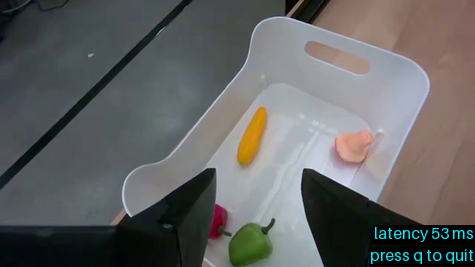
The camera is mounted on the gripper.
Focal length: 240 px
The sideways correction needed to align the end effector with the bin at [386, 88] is 11 centimetres to the right.
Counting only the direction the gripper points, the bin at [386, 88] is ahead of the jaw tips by 10 centimetres.
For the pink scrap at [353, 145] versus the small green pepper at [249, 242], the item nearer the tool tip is the small green pepper.
